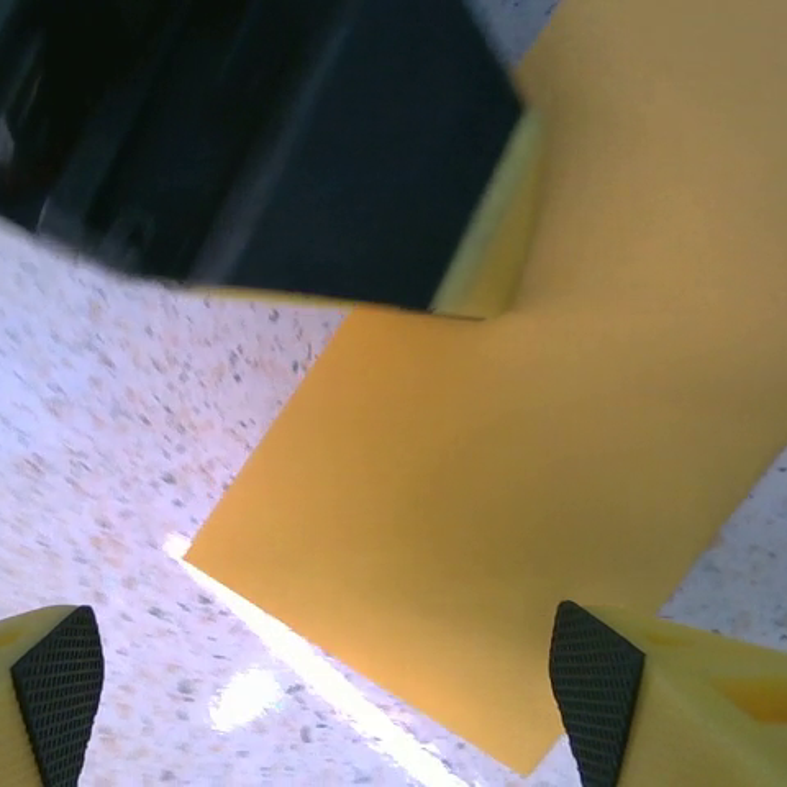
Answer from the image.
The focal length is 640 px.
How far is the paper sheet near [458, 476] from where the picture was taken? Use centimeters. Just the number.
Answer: 16.3
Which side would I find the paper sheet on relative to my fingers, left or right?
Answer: right
